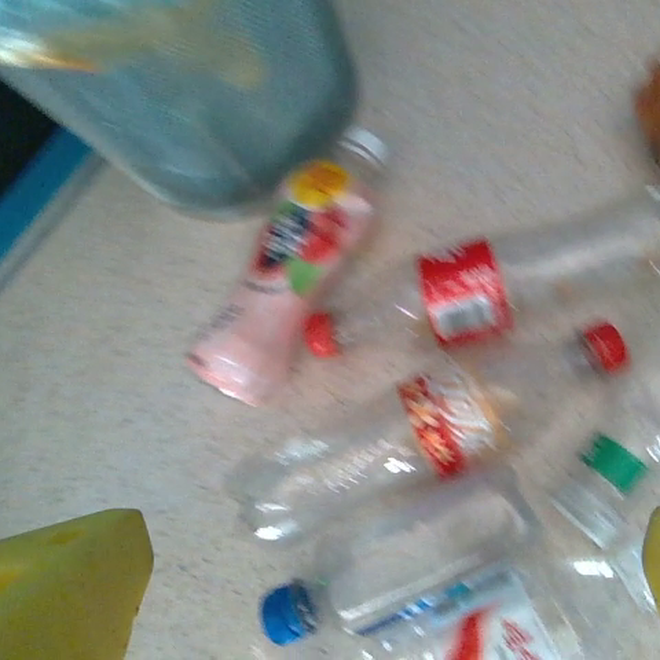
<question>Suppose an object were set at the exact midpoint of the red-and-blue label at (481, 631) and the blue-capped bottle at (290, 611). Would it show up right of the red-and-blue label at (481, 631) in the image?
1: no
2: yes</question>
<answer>1</answer>
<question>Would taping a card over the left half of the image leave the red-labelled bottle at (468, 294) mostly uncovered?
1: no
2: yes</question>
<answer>2</answer>
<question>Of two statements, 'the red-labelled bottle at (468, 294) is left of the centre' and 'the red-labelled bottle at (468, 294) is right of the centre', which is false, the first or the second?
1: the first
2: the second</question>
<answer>1</answer>
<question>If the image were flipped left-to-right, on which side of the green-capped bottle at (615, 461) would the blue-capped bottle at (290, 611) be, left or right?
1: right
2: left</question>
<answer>1</answer>
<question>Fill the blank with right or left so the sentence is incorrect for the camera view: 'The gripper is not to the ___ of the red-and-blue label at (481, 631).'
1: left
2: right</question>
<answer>1</answer>
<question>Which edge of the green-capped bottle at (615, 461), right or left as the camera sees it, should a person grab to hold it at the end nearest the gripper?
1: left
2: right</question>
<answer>1</answer>
